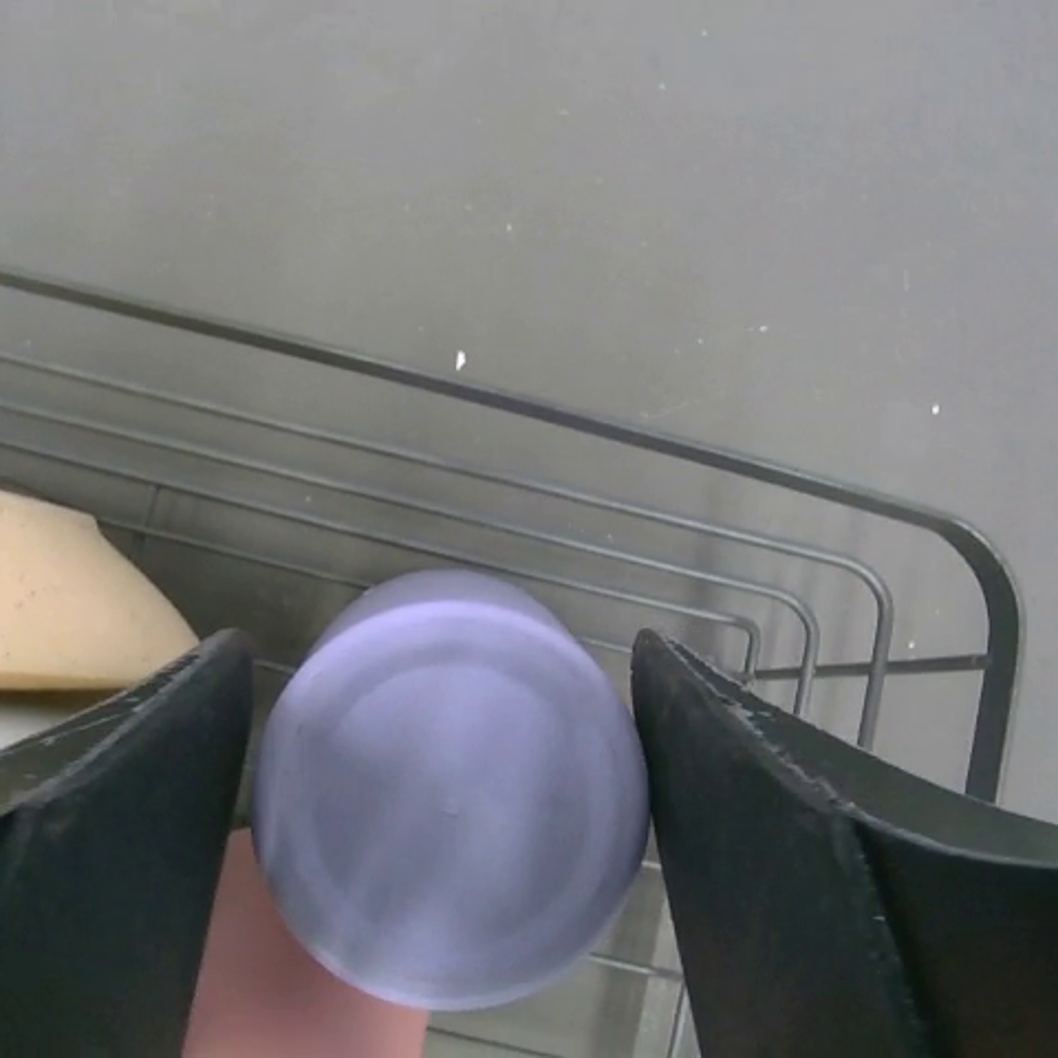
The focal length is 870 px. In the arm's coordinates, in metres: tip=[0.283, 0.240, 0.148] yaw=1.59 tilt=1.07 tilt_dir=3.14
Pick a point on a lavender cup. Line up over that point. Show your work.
Lavender cup: at (452, 818)
Going straight down, the gripper lands at: (441, 653)
Gap right in the picture ≈ 0.002 m
Gap up in the picture ≈ -0.025 m
Picture right, in the arm's axes = (cos(yaw), sin(yaw)) = (cos(1.59), sin(1.59)) = (-0.019, 1.000)
Picture up, in the arm's axes = (-sin(yaw), cos(yaw)) = (-1.000, -0.019)
Move = gap right * picture right + gap up * picture up = 0.002 * (-0.019, 1.000) + (-0.025) * (-1.000, -0.019) = (0.025, 0.002) m
New position = tip + move = (0.283, 0.240) + (0.025, 0.002) = (0.308, 0.242) m
Length of the move = sqrt(0.025^2 + 0.002^2) = 0.025 m
Lined up before the move (within 0.02 m)? 0.025 >= 0.02, so no
